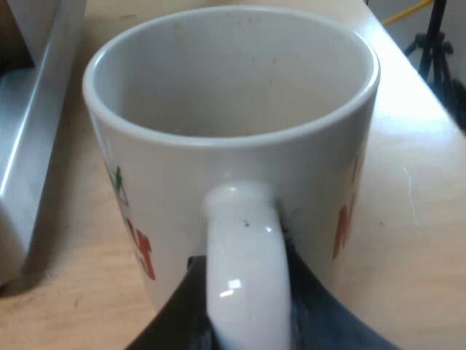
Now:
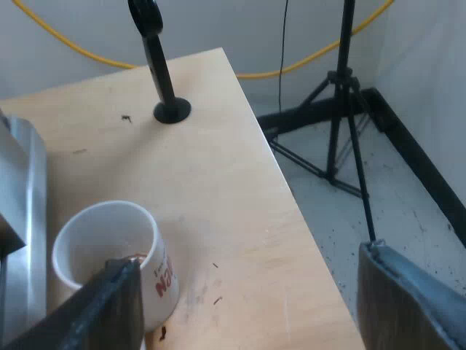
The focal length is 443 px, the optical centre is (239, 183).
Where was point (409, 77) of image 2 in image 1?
out of view
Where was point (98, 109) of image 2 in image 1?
out of view
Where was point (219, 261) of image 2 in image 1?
hidden
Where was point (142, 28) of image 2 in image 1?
out of view
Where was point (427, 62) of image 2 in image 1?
out of view
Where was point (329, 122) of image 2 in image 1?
hidden
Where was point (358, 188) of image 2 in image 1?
hidden
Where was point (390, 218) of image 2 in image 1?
out of view
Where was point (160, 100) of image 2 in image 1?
out of view
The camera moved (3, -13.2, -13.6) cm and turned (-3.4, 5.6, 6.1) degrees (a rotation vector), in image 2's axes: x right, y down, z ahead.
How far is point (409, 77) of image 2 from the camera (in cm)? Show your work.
In image 1: out of view, so can't triangulate
Estimated depth ≈ 132.5 cm
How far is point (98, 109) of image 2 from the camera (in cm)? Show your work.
In image 1: out of view, so can't triangulate
Estimated depth ≈ 60.1 cm
